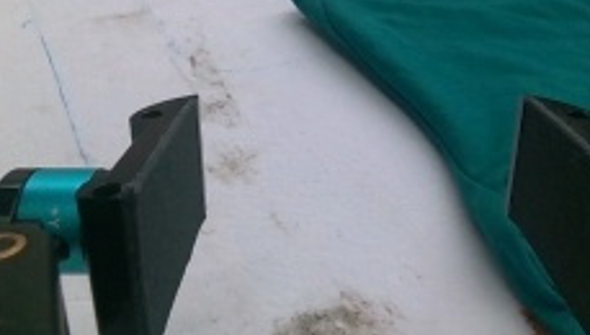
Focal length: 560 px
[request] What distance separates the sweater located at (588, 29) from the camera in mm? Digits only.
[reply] 278
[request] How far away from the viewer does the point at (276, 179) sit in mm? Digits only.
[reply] 195
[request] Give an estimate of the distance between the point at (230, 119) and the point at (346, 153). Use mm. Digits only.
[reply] 49
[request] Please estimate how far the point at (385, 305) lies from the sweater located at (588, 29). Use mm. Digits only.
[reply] 206
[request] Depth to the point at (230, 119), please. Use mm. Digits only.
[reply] 222
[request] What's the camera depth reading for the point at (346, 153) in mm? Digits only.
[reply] 207
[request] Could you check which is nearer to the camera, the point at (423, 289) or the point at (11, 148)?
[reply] point at (423, 289)
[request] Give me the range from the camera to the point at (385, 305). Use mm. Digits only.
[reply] 156
